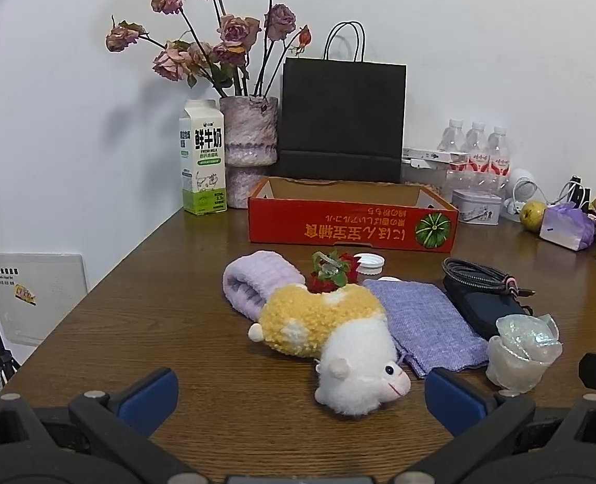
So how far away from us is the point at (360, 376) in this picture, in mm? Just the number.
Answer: 236
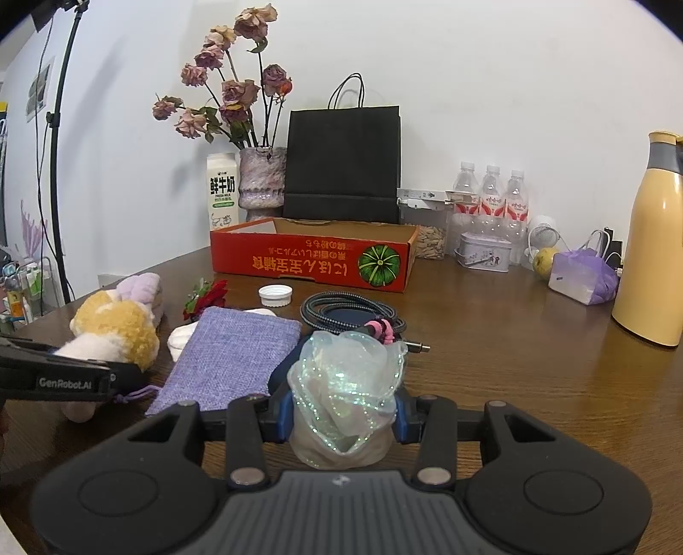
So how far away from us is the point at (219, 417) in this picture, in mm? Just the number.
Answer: 90
